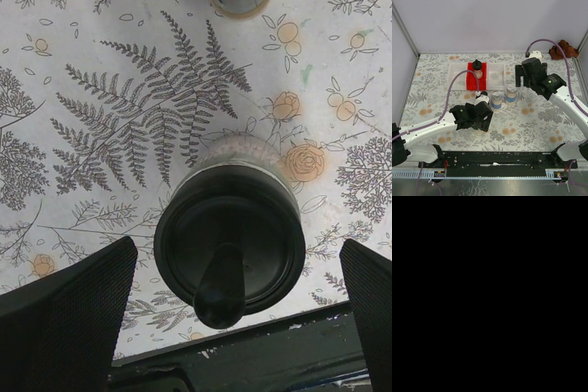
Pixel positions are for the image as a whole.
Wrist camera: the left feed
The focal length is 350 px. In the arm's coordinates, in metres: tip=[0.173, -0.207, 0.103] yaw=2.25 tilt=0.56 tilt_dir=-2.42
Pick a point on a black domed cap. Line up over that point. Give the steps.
Black domed cap: pixel (229, 249)
Going straight down, the gripper lands at: (239, 243)
Gap right in the image: about -0.003 m
Gap up in the image: about 0.005 m
Image right, in the arm's axes = (cos(yaw), sin(yaw)) = (cos(2.25), sin(2.25)) = (-0.628, 0.778)
Image up, in the arm's axes = (-sin(yaw), cos(yaw)) = (-0.778, -0.628)
Move = gap right * image right + gap up * image up = -0.003 * (-0.628, 0.778) + 0.005 * (-0.778, -0.628) = (-0.002, -0.005) m
New position = tip + move = (0.173, -0.207) + (-0.002, -0.005) = (0.171, -0.212) m
Distance to move = sqrt((-0.002)^2 + (-0.005)^2) = 0.005 m
Lined up before the move (within 0.02 m)? 0.005 < 0.02, so yes
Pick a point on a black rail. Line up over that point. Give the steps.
Black rail: pixel (321, 336)
Going straight down, the gripper lands at: (239, 243)
Gap right in the image: about 0.063 m
Gap up in the image: about -0.129 m
Image right, in the arm's axes = (cos(yaw), sin(yaw)) = (cos(2.25), sin(2.25)) = (-0.628, 0.778)
Image up, in the arm's axes = (-sin(yaw), cos(yaw)) = (-0.778, -0.628)
Move = gap right * image right + gap up * image up = 0.063 * (-0.628, 0.778) + (-0.129) * (-0.778, -0.628) = (0.061, 0.130) m
New position = tip + move = (0.173, -0.207) + (0.061, 0.130) = (0.234, -0.077) m
Distance to move = sqrt(0.061^2 + 0.130^2) = 0.144 m
Lined up before the move (within 0.02 m)? 0.144 >= 0.02, so no
